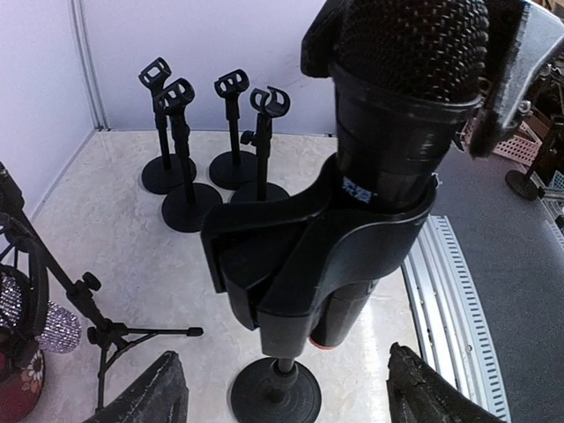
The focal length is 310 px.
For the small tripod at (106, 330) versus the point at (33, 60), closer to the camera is the small tripod at (106, 330).
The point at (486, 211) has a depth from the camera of 60 cm.
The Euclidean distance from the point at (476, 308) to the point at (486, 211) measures 27 cm.
